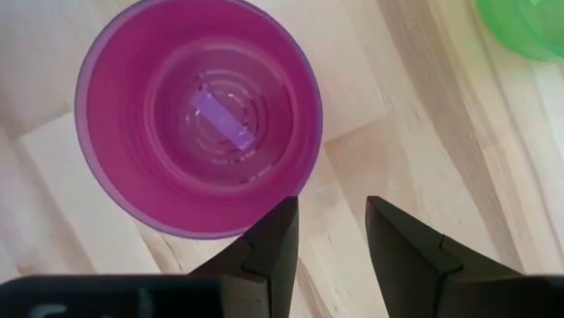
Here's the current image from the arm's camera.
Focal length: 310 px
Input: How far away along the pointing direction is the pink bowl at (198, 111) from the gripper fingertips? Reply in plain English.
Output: The approach depth from the fingertips to the pink bowl at (198, 111) is about 9.5cm.
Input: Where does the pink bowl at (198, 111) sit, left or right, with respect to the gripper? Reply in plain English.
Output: With the gripper as reference, the pink bowl at (198, 111) sits to the left.
